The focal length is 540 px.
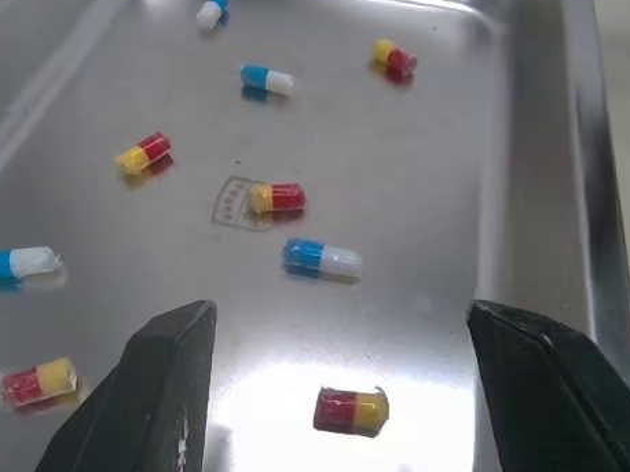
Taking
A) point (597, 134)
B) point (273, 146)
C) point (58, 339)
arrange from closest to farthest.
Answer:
point (58, 339)
point (597, 134)
point (273, 146)

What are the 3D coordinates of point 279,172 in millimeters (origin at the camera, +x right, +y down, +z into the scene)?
(-11, -20, 176)

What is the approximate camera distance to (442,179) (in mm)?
178

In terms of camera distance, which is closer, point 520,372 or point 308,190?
point 520,372

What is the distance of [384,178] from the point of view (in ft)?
0.58

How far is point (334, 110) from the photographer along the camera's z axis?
7.70 inches

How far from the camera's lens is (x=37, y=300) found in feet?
0.47

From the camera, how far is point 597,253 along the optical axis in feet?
0.44

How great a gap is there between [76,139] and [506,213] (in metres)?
0.14

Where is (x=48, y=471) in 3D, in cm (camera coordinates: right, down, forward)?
(-3.1, 2.7, 6.0)

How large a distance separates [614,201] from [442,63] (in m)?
0.10

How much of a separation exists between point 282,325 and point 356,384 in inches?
0.97

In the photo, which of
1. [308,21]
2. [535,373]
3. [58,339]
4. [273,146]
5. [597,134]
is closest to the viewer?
[535,373]

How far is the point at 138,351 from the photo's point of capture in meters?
0.07

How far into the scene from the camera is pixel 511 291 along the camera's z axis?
0.15 meters

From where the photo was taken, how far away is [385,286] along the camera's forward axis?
0.498 ft

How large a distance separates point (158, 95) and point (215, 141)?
0.104ft

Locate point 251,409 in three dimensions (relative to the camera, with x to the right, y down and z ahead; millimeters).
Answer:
(-15, 42, 128)

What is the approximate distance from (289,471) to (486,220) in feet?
0.31

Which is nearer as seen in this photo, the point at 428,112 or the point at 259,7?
the point at 428,112

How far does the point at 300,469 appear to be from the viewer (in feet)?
0.40

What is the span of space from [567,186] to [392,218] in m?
0.05

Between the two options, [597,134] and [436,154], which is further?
[436,154]
